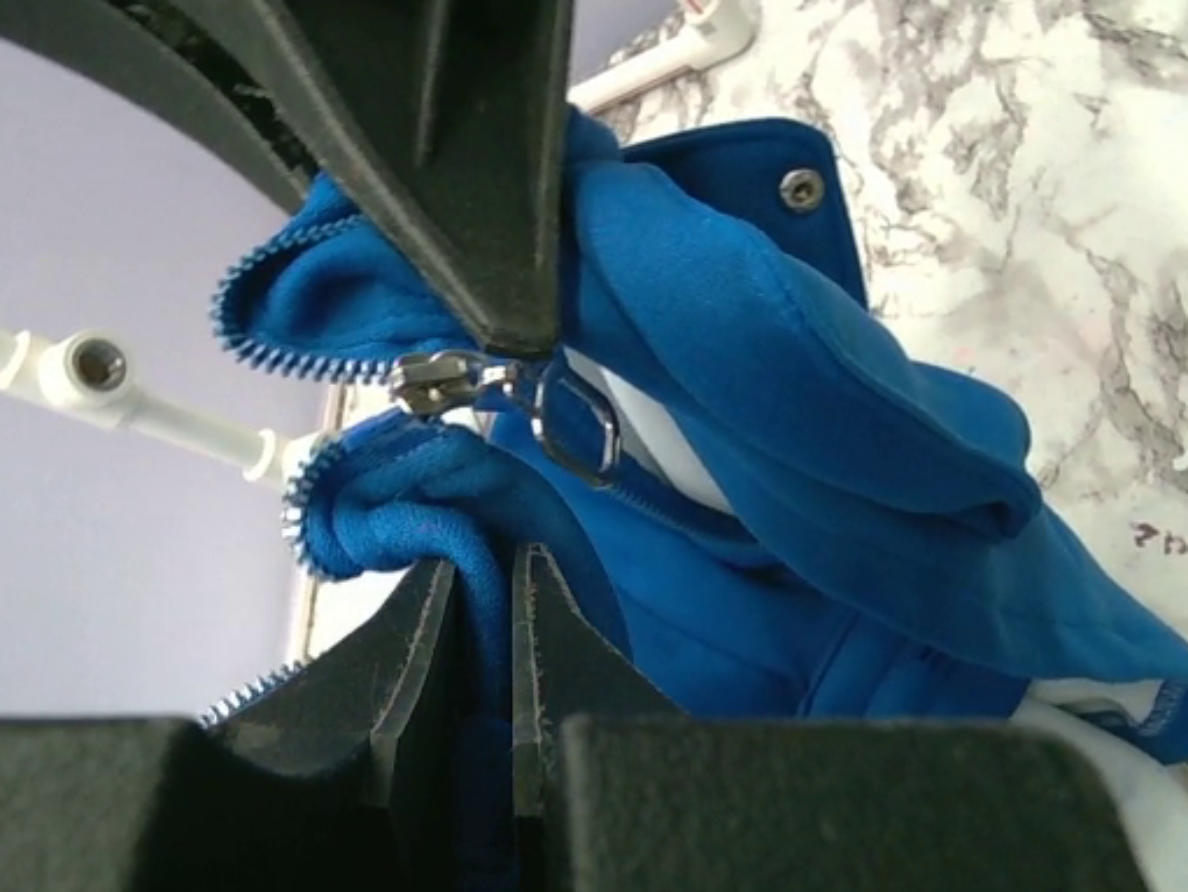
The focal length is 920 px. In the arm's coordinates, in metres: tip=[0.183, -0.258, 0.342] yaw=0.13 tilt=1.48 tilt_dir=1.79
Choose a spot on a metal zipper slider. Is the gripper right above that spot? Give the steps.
Metal zipper slider: at (439, 383)
Spot straight below the gripper: (490, 566)
Error right in the image ~ 0.009 m (measured in the arm's xy plane; from this camera angle, the point appears left of the landing spot)
Error up in the image ~ 0.023 m
Image right, in the arm's axes = (cos(yaw), sin(yaw)) = (cos(0.13), sin(0.13)) = (0.992, 0.130)
Image up, in the arm's axes = (-sin(yaw), cos(yaw)) = (-0.130, 0.992)
Move = error right * image right + error up * image up = 0.009 * (0.992, 0.130) + 0.023 * (-0.130, 0.992) = (0.006, 0.024) m
Target = tip + move = (0.183, -0.258) + (0.006, 0.024) = (0.189, -0.234) m
Distance to move = sqrt(0.006**2 + 0.024**2) = 0.025 m
Lined up (within 0.02 m)? 0.025 >= 0.02, so no
